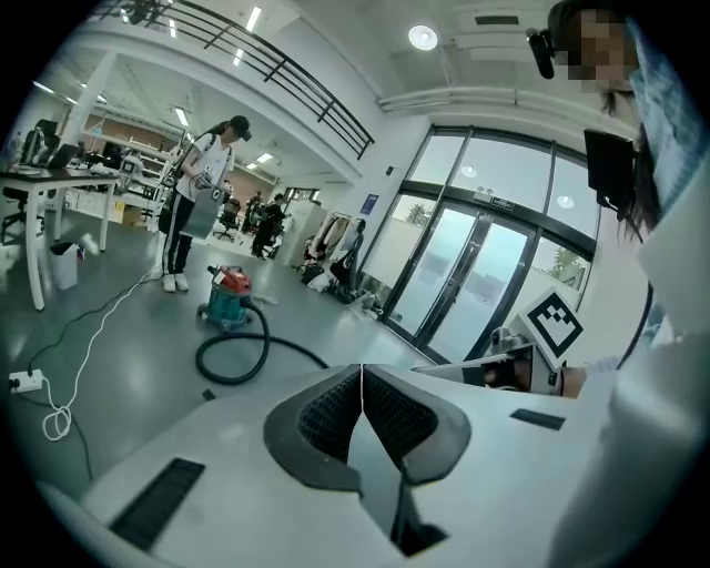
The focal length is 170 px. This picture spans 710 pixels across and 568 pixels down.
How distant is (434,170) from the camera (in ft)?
9.178

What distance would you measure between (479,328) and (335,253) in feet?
8.762

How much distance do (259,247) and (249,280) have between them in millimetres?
3526

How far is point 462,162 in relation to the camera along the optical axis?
2441 millimetres

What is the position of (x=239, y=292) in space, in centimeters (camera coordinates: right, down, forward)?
(-84.9, 5.2, 105.7)

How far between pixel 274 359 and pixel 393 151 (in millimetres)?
4334

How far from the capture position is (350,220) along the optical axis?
9.826 feet

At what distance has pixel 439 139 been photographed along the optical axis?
278.5 centimetres

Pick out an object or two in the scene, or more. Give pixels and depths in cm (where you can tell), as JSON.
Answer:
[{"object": "person", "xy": [191, 185]}, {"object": "vacuum", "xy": [229, 297], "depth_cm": 104.3}]

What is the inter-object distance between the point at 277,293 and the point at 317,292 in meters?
0.937

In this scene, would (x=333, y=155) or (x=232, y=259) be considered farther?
(x=333, y=155)

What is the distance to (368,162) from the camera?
3.503m

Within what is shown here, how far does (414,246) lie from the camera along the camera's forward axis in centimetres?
290.3

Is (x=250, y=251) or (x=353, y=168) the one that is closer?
(x=353, y=168)

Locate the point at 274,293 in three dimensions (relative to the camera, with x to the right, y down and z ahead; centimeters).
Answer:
(-112.0, 11.2, 212.6)

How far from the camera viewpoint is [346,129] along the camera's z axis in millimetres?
2905

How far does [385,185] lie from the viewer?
122.69 inches

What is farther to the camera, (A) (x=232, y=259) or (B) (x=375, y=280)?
(B) (x=375, y=280)
